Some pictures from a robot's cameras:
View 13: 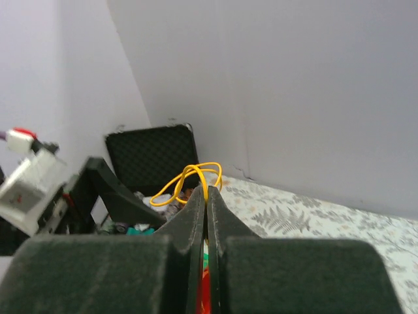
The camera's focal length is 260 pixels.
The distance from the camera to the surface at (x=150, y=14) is 73.0cm.
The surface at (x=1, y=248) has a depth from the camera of 25.7cm.
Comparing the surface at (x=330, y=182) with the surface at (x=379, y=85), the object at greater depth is the surface at (x=330, y=182).
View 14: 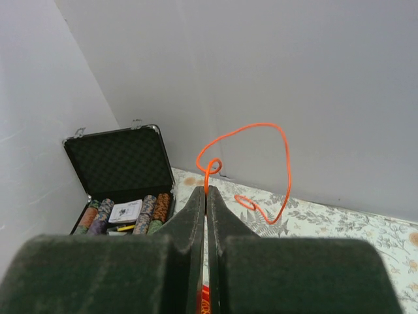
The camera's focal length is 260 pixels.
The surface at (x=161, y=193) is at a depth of 77.1cm.
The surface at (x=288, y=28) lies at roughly 46.9cm from the camera.
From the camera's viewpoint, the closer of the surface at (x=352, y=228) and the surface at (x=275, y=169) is the surface at (x=352, y=228).
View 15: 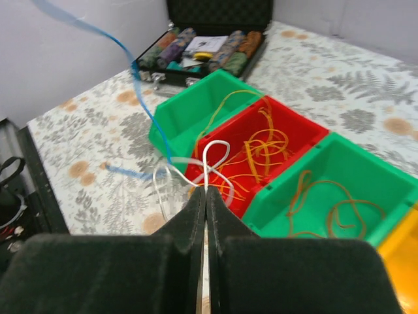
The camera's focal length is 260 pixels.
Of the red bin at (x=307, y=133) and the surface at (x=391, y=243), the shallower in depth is the surface at (x=391, y=243).
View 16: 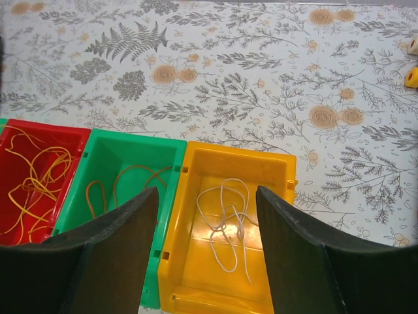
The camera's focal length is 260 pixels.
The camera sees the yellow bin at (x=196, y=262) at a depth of 31.3cm.
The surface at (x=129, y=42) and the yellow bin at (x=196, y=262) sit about 39.6cm from each other.
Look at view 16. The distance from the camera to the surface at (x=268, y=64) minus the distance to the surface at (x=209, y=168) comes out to 9.7cm.
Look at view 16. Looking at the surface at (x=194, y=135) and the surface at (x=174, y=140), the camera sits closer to the surface at (x=174, y=140).
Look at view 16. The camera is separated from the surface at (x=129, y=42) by 46.8cm.
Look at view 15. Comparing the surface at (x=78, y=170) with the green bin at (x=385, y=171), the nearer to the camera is the green bin at (x=385, y=171).
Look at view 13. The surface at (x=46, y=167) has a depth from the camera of 21.3cm.
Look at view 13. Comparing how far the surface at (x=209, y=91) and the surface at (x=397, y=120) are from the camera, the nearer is the surface at (x=397, y=120).
